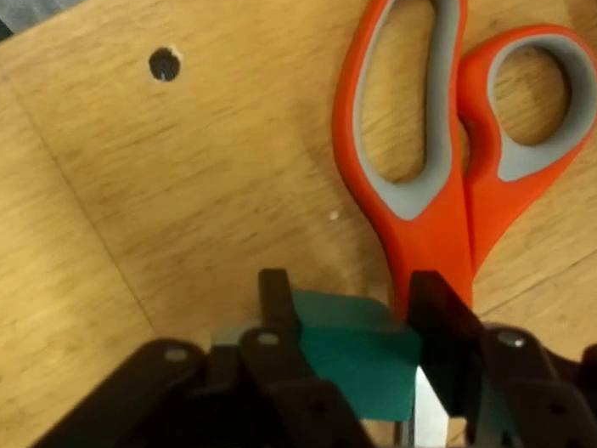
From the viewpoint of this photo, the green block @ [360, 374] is 15.8 cm away.
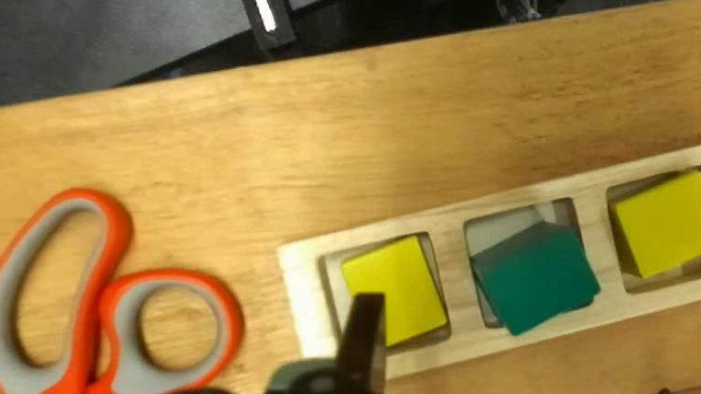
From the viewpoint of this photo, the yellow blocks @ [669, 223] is 21.7 cm away.
